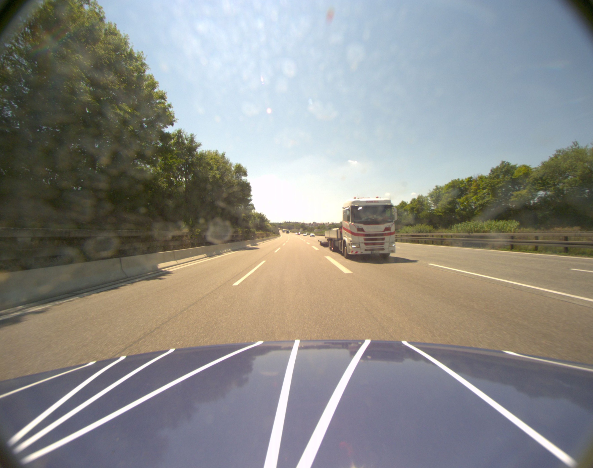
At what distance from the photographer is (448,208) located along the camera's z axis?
51409mm

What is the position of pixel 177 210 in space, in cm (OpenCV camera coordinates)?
(-982, -212, 1698)

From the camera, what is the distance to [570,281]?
620 centimetres

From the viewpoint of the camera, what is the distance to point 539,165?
3077 centimetres

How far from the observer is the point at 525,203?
34295mm

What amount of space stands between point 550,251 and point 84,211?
80.5 feet

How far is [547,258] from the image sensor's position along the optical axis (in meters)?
10.7

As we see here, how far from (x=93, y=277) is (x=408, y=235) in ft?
92.8

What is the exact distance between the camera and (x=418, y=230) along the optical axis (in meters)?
26.0

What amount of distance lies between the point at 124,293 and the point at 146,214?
9.42 meters

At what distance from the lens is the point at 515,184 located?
37476 millimetres

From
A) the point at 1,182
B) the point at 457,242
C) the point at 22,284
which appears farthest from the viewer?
the point at 457,242

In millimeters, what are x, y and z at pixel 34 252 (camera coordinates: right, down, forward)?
(-8117, 512, 6422)

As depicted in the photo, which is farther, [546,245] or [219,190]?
[219,190]

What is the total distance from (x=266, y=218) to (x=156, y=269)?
54702 millimetres

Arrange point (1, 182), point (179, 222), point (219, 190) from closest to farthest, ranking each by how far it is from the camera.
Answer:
point (1, 182) → point (179, 222) → point (219, 190)

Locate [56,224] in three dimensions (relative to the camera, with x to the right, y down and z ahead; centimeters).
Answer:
(-915, -45, 791)

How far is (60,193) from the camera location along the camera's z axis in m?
8.57

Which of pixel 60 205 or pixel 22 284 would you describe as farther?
pixel 60 205

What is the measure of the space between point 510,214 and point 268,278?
50097 mm

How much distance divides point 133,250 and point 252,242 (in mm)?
21629

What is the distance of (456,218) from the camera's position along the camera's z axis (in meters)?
51.5

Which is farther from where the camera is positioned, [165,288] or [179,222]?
[179,222]
